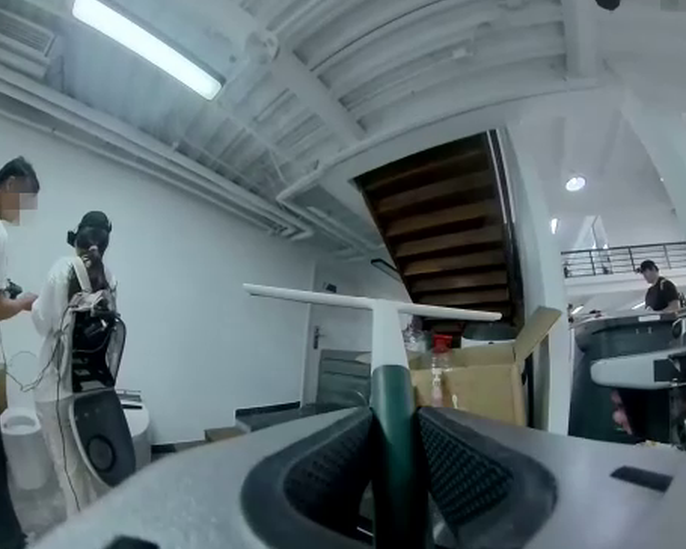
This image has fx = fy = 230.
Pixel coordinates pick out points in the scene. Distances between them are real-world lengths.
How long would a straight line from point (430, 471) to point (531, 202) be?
approx 1.42 m
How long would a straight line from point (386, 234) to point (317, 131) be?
approx 1.23 m
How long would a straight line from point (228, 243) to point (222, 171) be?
approx 0.81 m
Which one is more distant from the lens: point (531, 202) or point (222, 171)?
That's point (222, 171).
